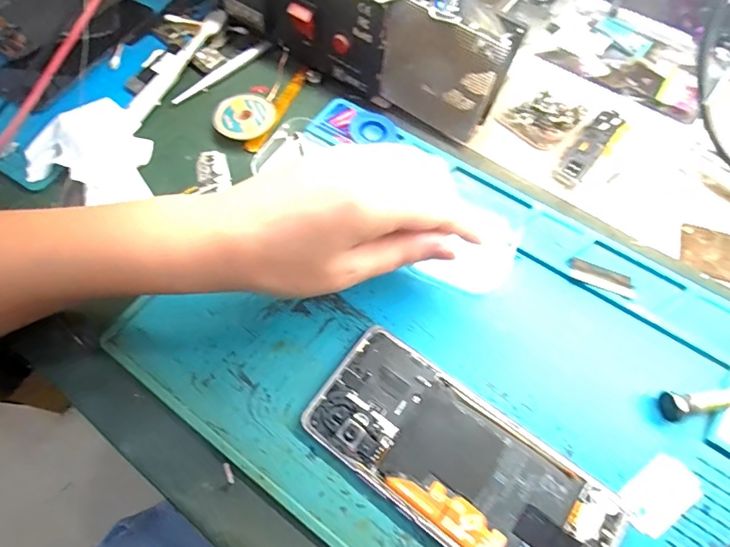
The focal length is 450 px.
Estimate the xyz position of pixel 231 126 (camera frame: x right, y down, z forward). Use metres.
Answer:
(-0.100, -0.109, 0.329)

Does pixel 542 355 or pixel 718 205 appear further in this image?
pixel 718 205

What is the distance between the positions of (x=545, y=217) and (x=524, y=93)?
115 mm

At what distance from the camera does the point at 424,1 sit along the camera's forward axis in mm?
280

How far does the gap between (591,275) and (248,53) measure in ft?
1.01

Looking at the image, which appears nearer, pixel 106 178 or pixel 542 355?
pixel 542 355

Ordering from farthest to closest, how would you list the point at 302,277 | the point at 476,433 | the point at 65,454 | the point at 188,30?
the point at 65,454 → the point at 188,30 → the point at 476,433 → the point at 302,277

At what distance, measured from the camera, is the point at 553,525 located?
0.23 meters

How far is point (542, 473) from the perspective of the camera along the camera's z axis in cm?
24.2

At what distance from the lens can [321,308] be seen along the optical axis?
281mm

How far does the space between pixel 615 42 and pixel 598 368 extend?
0.929 ft

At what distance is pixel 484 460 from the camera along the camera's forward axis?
0.24m

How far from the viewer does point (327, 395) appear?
9.87 inches

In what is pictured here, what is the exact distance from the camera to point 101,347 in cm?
25.7

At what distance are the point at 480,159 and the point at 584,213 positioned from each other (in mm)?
82

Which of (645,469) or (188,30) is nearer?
(645,469)

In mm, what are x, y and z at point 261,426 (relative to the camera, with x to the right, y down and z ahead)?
(-58, 86, 248)

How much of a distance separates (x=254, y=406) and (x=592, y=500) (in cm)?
18.1

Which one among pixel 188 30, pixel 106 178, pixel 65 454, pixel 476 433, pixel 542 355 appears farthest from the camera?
pixel 65 454

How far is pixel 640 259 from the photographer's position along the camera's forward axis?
12.08 inches

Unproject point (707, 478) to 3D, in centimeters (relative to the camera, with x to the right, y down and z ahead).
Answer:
(17.7, 10.7, 25.3)

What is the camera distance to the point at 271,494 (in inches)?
9.19

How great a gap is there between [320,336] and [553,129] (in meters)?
0.24
